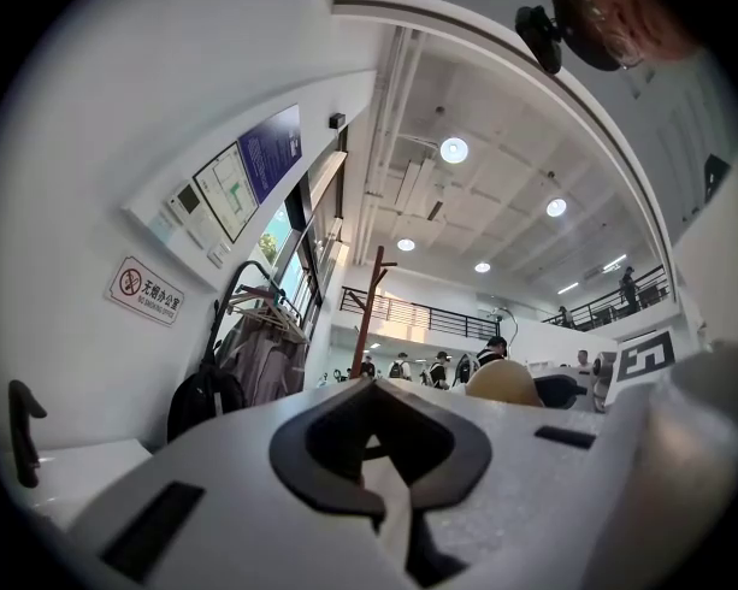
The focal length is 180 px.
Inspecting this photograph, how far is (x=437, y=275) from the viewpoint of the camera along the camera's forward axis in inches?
225.43

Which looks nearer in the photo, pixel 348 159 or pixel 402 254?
pixel 348 159

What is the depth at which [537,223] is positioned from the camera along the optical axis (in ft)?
12.175

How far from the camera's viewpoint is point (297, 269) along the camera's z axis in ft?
7.727

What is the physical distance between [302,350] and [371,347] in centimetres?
464.2

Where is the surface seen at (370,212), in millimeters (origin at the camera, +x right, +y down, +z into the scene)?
(23, -2058, 4265)

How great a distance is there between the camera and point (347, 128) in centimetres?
234.5

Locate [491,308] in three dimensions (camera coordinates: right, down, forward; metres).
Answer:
(4.529, 0.533, 5.911)

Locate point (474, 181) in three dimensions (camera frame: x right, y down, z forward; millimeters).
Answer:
(2443, -2635, 3396)

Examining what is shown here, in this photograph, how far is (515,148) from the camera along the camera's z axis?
2469mm

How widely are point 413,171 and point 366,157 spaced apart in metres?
1.117

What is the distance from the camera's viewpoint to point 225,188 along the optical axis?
44.0cm

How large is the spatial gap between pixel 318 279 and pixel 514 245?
5.714 metres

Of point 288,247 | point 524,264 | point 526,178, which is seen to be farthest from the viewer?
point 524,264

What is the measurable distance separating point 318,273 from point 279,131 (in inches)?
103.40

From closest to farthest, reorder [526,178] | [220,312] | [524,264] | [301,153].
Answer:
[220,312], [301,153], [526,178], [524,264]

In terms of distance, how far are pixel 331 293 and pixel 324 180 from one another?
2909 millimetres

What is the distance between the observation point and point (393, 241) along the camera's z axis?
557.3 centimetres

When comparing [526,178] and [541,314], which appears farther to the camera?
[541,314]

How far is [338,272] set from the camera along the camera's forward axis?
4935mm

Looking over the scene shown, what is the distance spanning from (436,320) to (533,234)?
4.066 metres

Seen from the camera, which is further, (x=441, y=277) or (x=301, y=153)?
(x=441, y=277)

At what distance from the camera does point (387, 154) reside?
2937 mm
